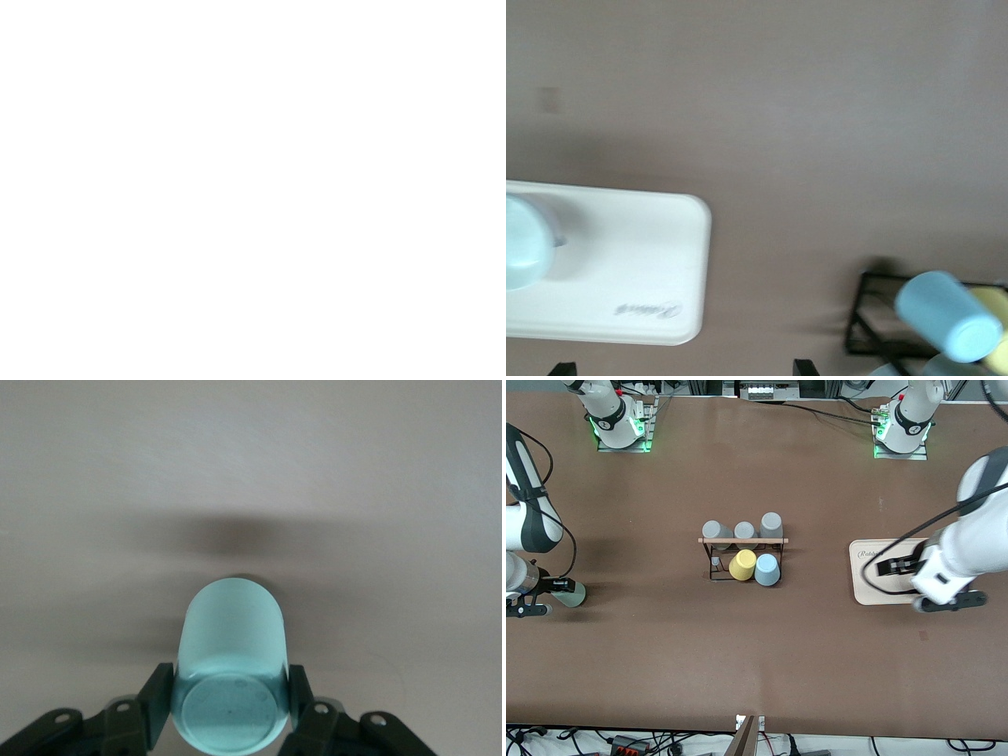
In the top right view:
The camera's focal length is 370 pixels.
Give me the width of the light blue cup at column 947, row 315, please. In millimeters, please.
70 mm
